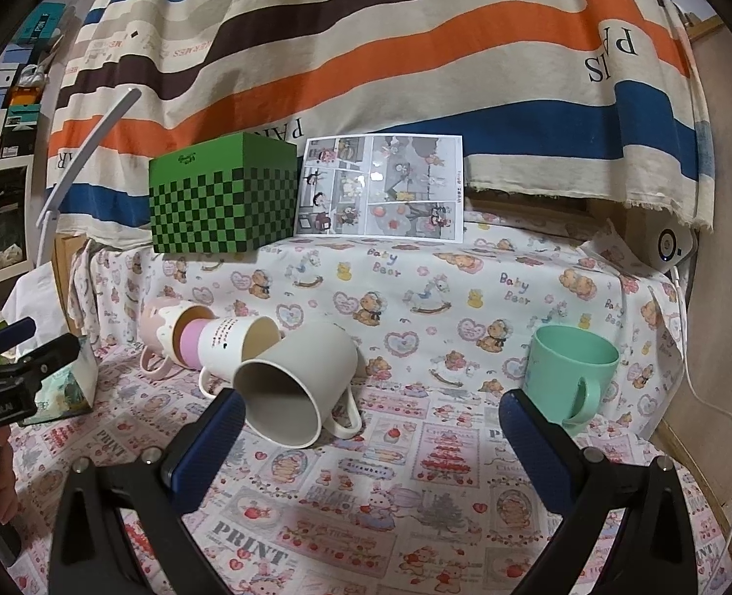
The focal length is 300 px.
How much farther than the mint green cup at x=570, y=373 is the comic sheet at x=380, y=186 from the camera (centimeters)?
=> 18.3 cm
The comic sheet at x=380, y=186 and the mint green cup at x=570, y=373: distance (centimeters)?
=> 31.3 cm
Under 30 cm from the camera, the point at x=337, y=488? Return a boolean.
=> true
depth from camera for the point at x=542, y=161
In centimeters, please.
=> 26.2 cm
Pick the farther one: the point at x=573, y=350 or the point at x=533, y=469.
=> the point at x=573, y=350
